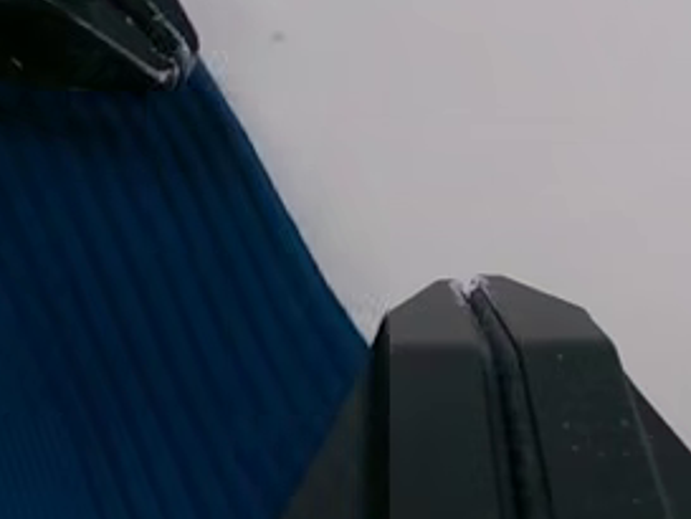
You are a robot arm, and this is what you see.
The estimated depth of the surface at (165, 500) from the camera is 10 centimetres.
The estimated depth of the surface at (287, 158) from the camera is 14 centimetres.
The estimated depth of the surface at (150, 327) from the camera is 12 centimetres.
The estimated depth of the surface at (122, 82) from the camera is 13 centimetres.
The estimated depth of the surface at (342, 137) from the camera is 15 centimetres.
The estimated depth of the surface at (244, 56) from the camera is 16 centimetres.
